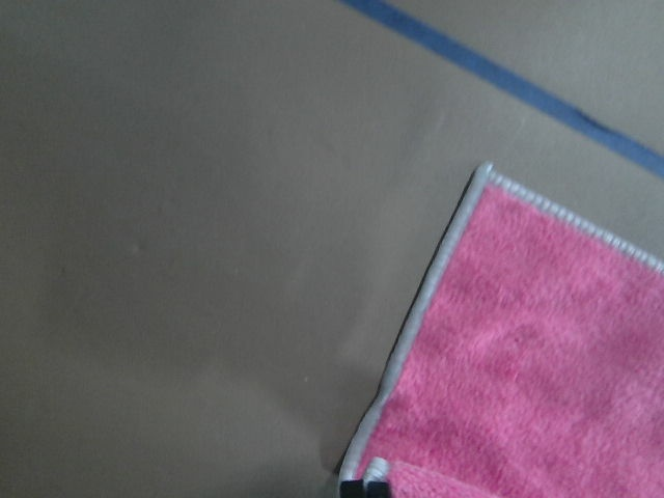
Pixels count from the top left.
(1) Work out how far pixel (144, 186) is from the camera's viewpoint. (Unit: cm) Roughly is fine. Write numbers in words.
Solution: Twenty centimetres
(2) Work out how far the towel at (538, 352) is from the camera's viewpoint. (Unit: cm) Roughly is fine. Write numbers in words.
Solution: Twenty-two centimetres
(3) Work out how far pixel (259, 462) is from the camera's viewpoint. (Unit: cm) Roughly is fine. Write numbers in words.
Solution: Twenty centimetres
(4) Work out how far pixel (176, 127) is from the camera's viewpoint. (Unit: cm) Roughly is fine. Write numbers in words.
Solution: Twenty-one centimetres
(5) Work out how far pixel (161, 450) is from the camera's viewpoint. (Unit: cm) Roughly is fine. Write numbers in words.
Solution: Twenty centimetres
(6) Work out how far pixel (8, 423) is from the camera's viewpoint. (Unit: cm) Roughly is fine. Write numbers in words.
Solution: Nineteen centimetres
